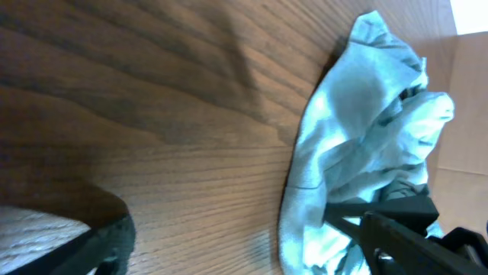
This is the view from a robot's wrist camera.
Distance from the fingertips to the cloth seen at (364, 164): fourteen centimetres.
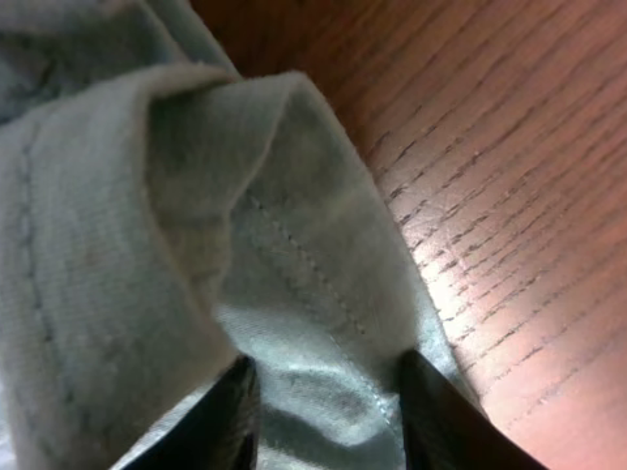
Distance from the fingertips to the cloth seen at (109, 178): six centimetres.
